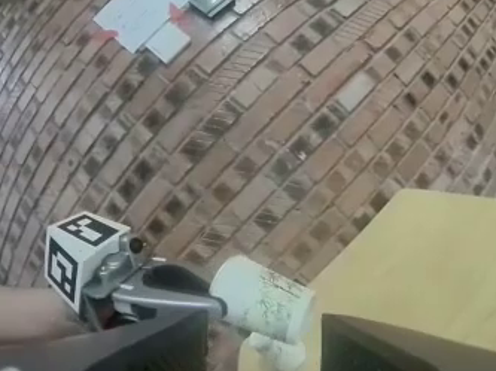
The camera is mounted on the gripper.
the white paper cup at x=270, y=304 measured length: 9 cm
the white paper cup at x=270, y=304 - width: 6 cm
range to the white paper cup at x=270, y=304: 19 cm
